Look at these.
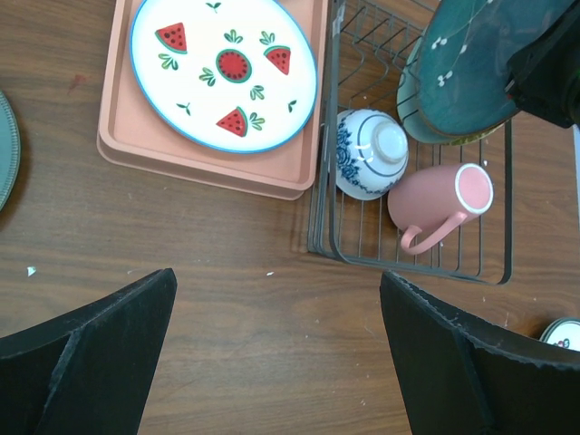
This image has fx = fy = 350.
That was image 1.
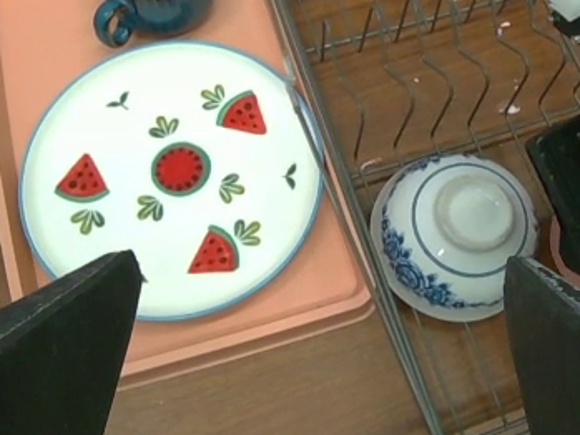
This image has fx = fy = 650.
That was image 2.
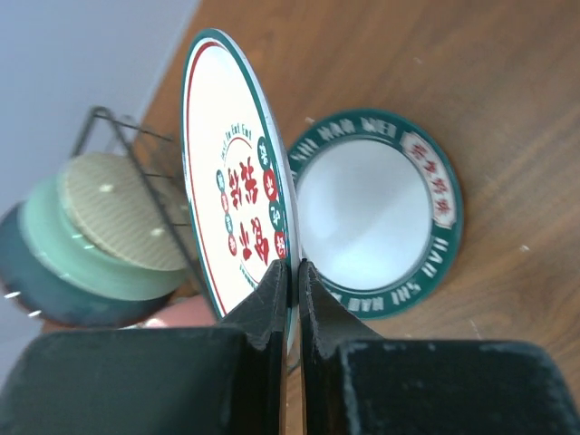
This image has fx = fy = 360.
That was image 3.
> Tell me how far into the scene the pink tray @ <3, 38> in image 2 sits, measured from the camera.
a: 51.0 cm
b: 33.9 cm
a
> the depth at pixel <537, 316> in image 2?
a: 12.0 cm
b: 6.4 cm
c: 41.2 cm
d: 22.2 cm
a
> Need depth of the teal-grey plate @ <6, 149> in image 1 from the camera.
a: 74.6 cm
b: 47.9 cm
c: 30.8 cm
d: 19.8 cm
c
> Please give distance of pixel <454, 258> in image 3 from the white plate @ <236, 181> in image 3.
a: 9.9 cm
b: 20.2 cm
b
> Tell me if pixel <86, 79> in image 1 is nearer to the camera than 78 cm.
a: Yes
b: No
a
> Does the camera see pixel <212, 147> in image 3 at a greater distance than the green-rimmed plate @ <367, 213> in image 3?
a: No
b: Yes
a
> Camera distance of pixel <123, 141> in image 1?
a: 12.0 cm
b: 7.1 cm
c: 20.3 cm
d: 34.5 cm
d
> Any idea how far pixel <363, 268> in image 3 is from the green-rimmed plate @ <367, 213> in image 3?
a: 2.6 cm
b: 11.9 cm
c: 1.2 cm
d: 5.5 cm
d
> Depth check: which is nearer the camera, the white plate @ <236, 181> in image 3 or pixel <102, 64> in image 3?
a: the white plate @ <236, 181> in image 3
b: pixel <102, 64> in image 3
a
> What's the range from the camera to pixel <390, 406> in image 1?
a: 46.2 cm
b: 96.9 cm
a
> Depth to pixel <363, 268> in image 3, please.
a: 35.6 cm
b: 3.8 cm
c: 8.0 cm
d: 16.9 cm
a
